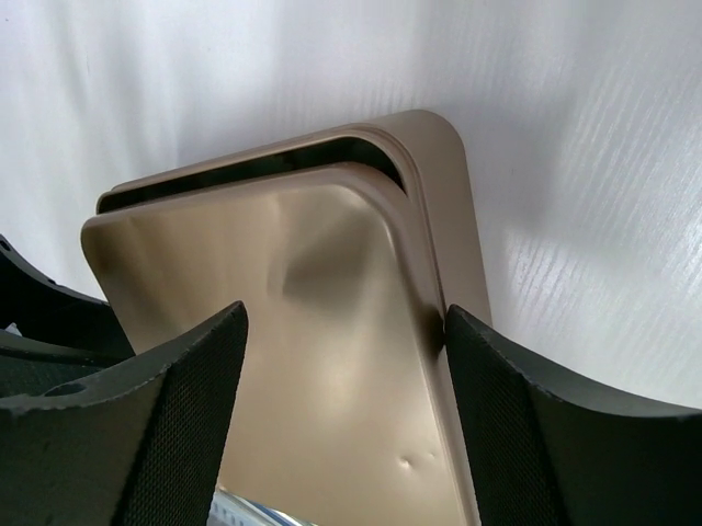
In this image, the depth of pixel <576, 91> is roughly 0.151 meters.
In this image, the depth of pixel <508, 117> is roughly 0.164 meters.
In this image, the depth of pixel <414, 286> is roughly 0.130 meters.
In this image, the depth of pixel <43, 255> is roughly 0.402 meters.
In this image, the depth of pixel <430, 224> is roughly 0.137 meters.
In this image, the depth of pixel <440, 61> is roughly 0.169 meters.
